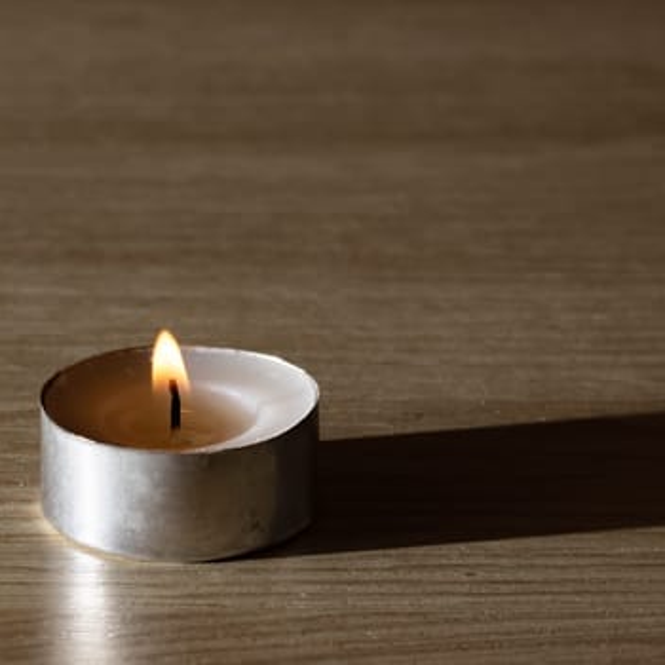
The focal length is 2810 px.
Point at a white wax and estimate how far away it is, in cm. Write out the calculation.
Position in the image: (206, 409)
Edges: (44, 401), (318, 396)
Apparent size = √((318 − 44)² + (401 − 396)²) = 274 px
Real size ≈ 3.9 cm
Distance = focal length × real size ÷ apparent size = 2810 × 3.9 ÷ 274 = 40.0 cm
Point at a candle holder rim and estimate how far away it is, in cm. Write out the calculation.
Position in the image: (183, 451)
Edges: (40, 405), (320, 398)
Apparent size = √((320 − 40)² + (405 − 398)²) = 280 px
Real size ≈ 3.8 cm
Distance = focal length × real size ÷ apparent size = 2810 × 3.8 ÷ 280 = 38.1 cm
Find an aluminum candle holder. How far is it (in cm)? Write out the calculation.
Position in the image: (183, 466)
Edges: (42, 460), (312, 451)
Apparent size = √((312 − 42)² + (460 − 451)²) = 270 px
Real size ≈ 3.7 cm
Distance = focal length × real size ÷ apparent size = 2810 × 3.7 ÷ 270 = 38.5 cm
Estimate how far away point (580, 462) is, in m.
0.423
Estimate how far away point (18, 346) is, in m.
0.460
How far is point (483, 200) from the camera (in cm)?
54.6
